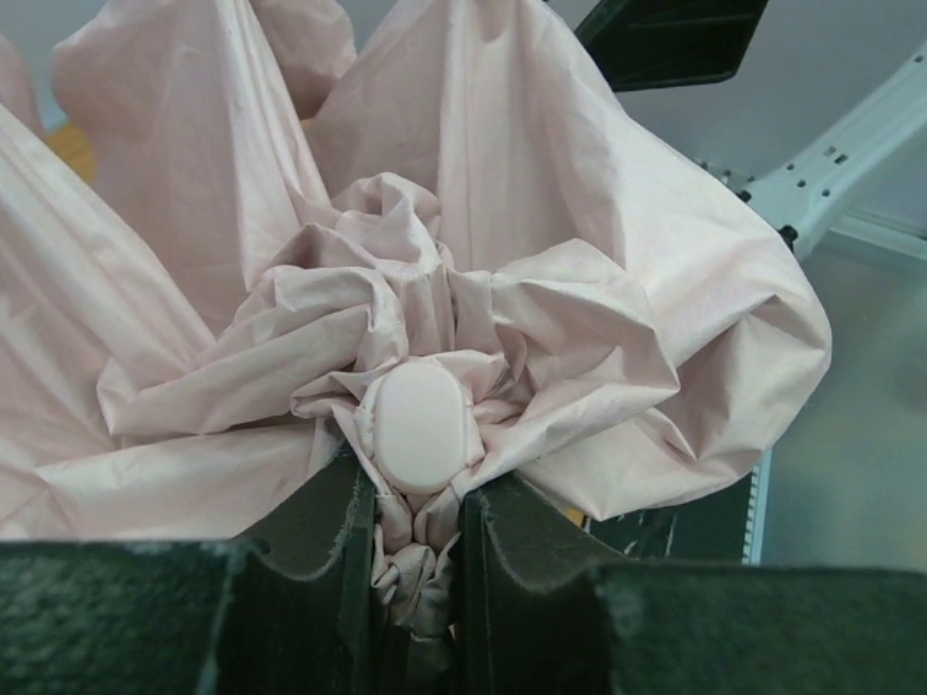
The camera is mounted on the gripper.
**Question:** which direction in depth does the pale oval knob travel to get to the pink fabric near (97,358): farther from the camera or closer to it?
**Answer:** farther

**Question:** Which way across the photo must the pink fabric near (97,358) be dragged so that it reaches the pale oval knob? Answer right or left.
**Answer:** right

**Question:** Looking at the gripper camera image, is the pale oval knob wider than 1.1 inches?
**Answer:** No

